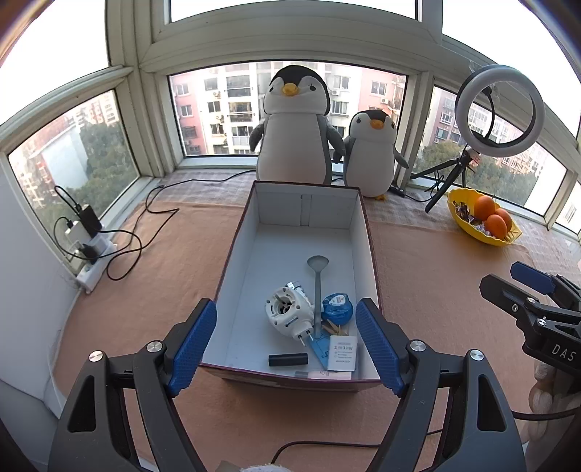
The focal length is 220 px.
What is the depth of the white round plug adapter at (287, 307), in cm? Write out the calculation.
Real size ≈ 7.2 cm
Edge pixels: (275, 290), (306, 335)
Size in pixels = √((306 - 275)² + (335 - 290)²) = 55 px
Distance = focal length × real size / size in pixels = 220 × 7.2 / 55 = 28.8 cm
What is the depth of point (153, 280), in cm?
35.8
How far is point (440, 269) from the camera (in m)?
0.369
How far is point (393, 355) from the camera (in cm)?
6.8
